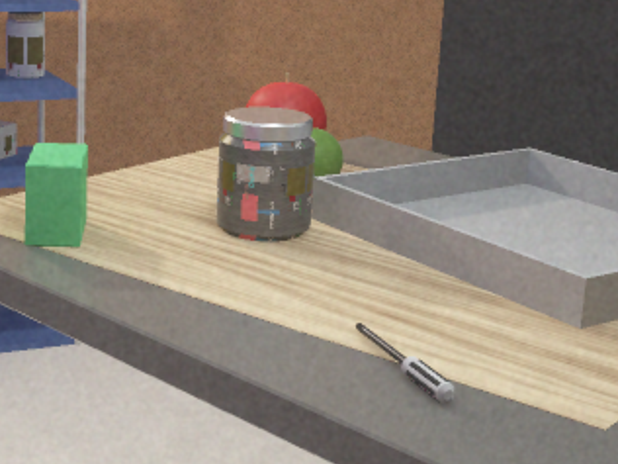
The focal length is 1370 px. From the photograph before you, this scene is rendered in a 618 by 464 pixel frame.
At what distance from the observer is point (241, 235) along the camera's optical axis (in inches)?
43.18

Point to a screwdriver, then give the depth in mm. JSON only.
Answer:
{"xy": [415, 369], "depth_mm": 829}

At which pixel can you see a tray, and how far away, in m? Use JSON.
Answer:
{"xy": [562, 232], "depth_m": 1.166}

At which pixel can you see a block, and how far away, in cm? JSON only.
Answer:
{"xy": [55, 194], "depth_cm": 103.9}

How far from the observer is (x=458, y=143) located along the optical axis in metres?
1.58

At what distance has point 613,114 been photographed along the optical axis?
1439mm

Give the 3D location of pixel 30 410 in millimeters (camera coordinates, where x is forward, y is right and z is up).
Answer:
(2664, -545, -349)

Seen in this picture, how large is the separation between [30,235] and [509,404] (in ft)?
1.36

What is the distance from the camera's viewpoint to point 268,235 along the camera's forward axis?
3.579 ft

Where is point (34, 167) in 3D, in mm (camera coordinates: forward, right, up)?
(1031, -209, 49)

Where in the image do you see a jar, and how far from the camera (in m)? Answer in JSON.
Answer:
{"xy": [264, 173], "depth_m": 1.076}

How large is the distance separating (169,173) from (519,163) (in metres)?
0.33

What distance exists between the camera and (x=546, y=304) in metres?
0.97

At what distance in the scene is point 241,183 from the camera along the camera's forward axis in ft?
3.55

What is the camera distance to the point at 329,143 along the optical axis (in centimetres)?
123.8

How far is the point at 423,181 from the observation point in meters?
1.23
